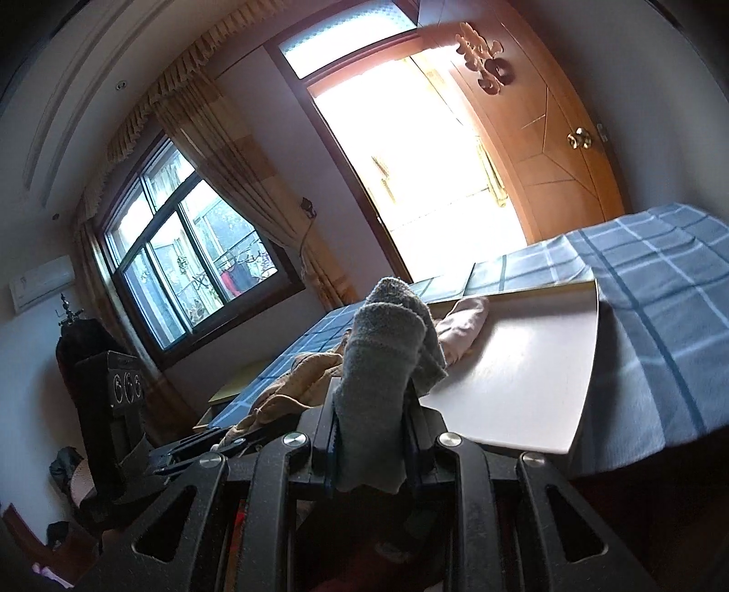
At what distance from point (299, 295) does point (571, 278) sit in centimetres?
147.5

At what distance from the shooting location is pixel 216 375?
200.4cm

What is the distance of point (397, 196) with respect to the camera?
216.5 centimetres

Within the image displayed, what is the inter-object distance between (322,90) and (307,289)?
4.117 ft

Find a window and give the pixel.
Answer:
(191, 268)

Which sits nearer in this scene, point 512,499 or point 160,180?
point 512,499

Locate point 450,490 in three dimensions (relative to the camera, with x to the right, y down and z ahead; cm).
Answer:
(2.4, 5.1, 6.7)

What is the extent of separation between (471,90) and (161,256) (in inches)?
99.89

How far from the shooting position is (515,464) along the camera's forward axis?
2.72 inches

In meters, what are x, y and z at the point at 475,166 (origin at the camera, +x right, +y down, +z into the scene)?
(1.101, -1.490, 2.416)

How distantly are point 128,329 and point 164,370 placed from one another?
556 millimetres

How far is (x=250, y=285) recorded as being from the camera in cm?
184.7

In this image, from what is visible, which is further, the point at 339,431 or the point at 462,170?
the point at 462,170

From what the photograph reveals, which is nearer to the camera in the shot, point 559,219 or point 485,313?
point 485,313

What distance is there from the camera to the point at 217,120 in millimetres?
1230

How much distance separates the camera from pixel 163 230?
5.953ft

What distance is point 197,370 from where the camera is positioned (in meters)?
2.037

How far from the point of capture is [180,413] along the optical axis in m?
2.169
